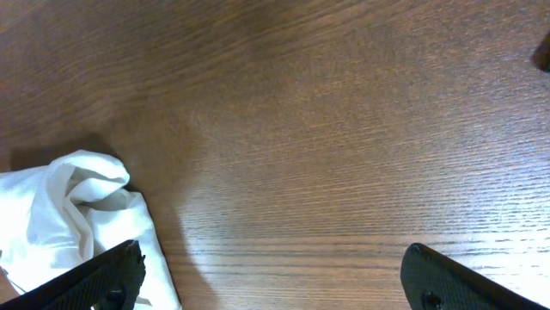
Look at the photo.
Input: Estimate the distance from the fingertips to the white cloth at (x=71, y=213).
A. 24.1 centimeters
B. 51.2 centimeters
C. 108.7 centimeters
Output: A
